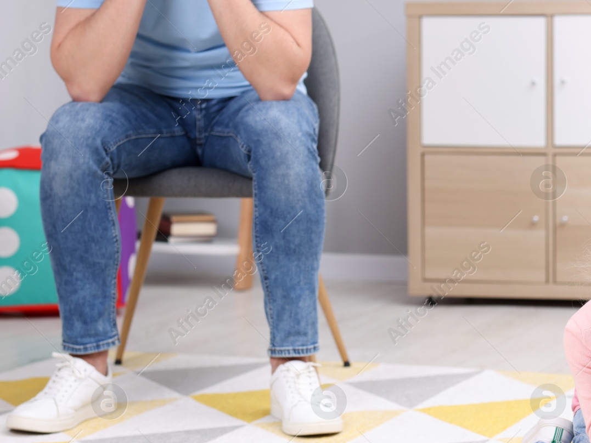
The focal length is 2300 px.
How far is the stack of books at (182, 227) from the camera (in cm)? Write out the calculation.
Edges: (158, 227), (217, 227)
True span ≈ 15.1 cm
Apparent span = 217 - 158 = 59 px
Depth = focal length · true span / apparent span = 2300 · 15.1 / 59 = 588.6 cm
